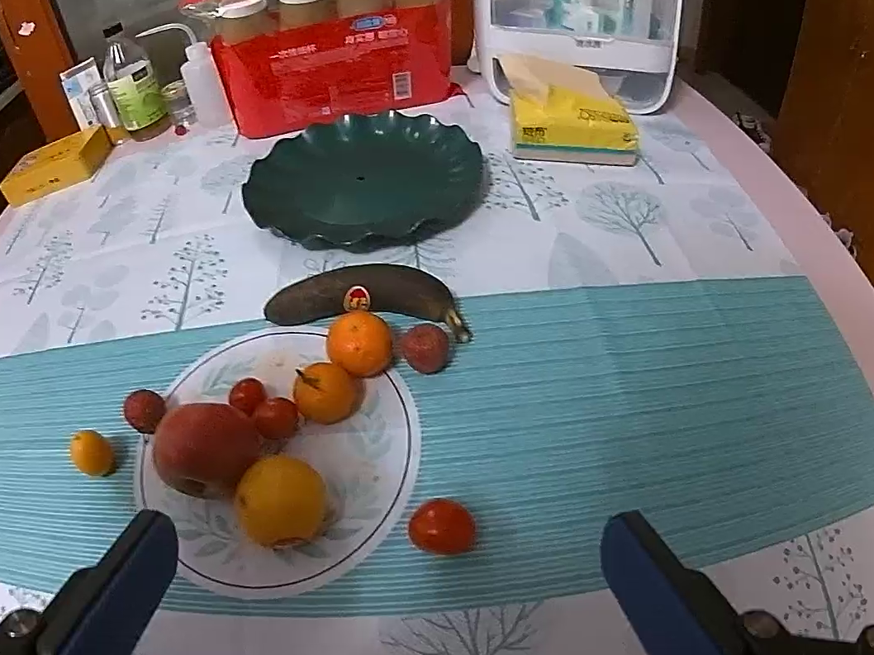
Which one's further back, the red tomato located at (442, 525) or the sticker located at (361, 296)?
the sticker
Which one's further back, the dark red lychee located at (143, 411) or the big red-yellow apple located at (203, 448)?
the dark red lychee
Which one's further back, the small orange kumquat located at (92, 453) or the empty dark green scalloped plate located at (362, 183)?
the empty dark green scalloped plate
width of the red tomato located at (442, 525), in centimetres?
about 3.8 centimetres
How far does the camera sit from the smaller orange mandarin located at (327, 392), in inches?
about 12.3 inches
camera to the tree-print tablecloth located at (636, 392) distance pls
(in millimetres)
about 319 millimetres
